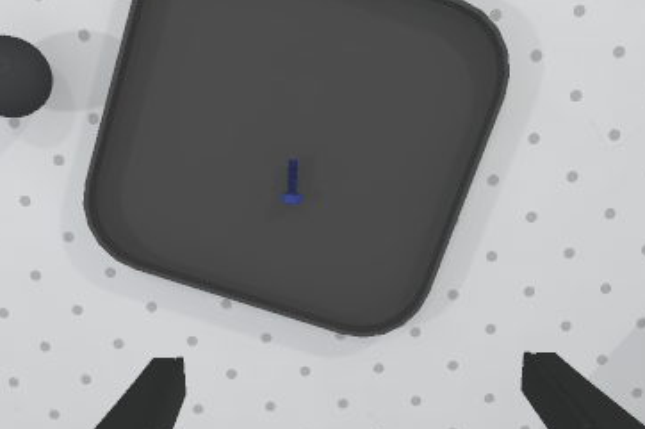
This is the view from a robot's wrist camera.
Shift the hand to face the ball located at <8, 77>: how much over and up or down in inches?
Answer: 6.4 inches to the left, 2.8 inches up.
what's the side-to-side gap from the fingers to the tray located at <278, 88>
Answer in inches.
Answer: 1.1 inches to the left.
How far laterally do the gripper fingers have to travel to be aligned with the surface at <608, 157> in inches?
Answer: 6.5 inches to the right.
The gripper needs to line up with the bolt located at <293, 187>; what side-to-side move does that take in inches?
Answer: 0.7 inches to the left.
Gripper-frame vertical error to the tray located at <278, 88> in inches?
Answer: 2.6 inches up.
